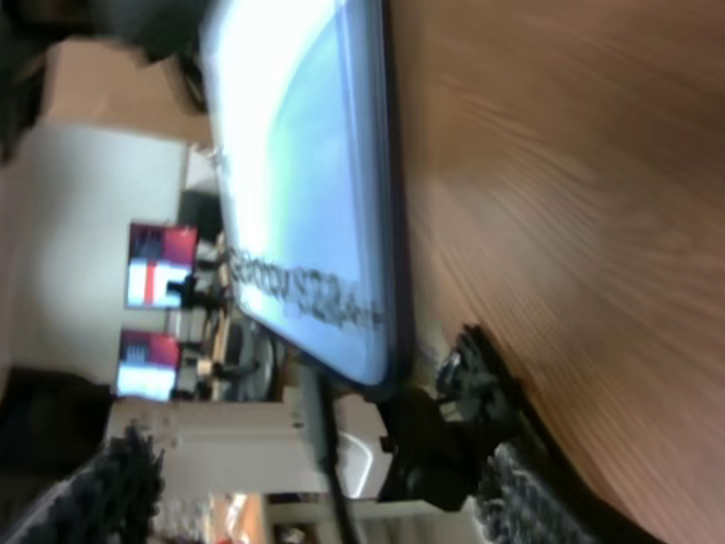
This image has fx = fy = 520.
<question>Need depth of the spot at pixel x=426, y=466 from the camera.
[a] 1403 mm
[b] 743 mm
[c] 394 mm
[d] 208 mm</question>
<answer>[c]</answer>
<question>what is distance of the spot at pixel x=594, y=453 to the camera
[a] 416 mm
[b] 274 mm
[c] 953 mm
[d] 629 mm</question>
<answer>[a]</answer>
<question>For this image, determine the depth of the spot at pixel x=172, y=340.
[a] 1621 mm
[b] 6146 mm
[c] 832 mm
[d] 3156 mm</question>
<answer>[d]</answer>
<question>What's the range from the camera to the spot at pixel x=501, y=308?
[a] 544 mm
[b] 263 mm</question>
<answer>[a]</answer>
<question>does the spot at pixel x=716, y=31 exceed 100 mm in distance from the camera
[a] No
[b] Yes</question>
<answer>[b]</answer>
